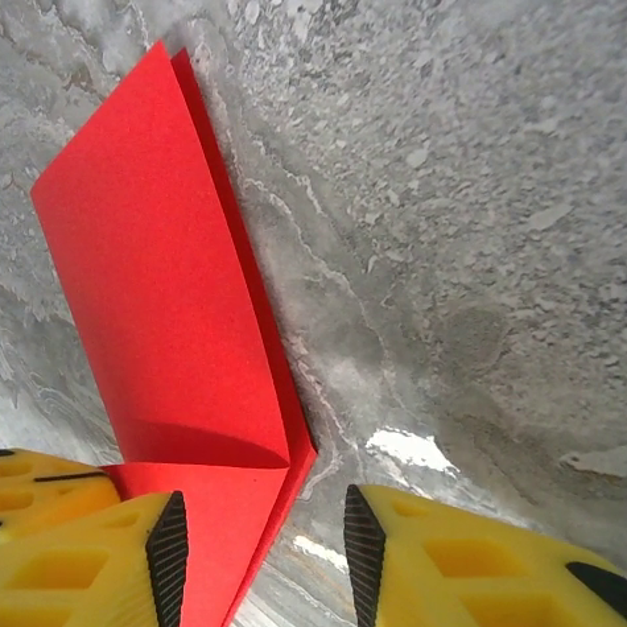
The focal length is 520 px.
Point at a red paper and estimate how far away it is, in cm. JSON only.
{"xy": [135, 203], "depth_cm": 13.7}
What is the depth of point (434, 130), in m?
0.084
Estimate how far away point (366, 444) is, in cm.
11.1
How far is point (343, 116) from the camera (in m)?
0.094
